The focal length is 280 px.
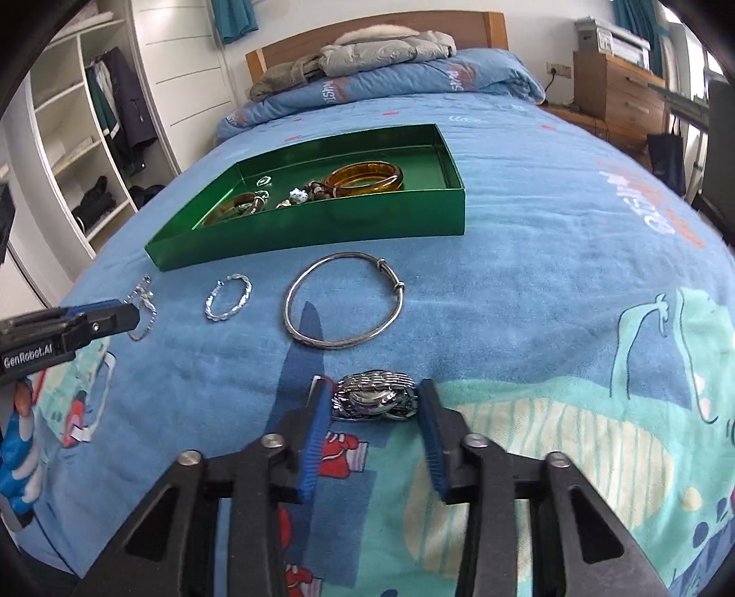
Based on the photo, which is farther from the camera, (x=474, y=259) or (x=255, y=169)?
(x=255, y=169)

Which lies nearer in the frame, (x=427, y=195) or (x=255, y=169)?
(x=427, y=195)

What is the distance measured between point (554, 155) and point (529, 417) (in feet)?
1.210

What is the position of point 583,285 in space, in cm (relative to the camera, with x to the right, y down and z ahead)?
(12.3, -1.6, 13.4)

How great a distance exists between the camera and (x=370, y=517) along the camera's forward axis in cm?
8.6

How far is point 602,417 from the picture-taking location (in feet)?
0.283

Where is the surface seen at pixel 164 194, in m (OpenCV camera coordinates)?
(-0.566, -0.321, 0.560)

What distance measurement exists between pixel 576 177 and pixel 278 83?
1.321m

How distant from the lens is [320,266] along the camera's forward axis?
0.180 m

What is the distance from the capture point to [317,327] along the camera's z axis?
14.8cm

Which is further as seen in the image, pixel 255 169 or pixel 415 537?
pixel 255 169

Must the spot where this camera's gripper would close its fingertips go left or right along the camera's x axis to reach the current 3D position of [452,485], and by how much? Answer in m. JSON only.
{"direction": "right", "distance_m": 0.019}

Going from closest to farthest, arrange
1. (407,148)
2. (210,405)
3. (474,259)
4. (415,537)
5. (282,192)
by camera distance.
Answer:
(415,537) < (210,405) < (474,259) < (282,192) < (407,148)

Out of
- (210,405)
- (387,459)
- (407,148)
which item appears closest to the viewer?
(387,459)

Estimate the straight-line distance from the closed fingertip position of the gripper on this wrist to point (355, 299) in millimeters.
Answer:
53

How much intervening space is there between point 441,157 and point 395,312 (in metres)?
0.215

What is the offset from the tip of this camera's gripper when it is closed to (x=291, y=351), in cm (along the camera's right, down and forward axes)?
(-4.4, -1.7, 1.2)

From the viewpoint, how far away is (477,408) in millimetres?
105

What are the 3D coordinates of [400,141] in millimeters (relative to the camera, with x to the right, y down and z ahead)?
(34, -222, 318)

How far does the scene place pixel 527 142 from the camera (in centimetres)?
33.0

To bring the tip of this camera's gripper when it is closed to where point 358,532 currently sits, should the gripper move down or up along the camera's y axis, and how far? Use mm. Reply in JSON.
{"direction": "down", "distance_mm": 46}

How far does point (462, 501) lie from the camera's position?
0.204ft

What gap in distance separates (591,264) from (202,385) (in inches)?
9.89

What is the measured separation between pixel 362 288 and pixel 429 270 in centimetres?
4.1

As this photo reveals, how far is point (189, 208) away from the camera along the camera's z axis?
0.271 m

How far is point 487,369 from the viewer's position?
0.116 meters
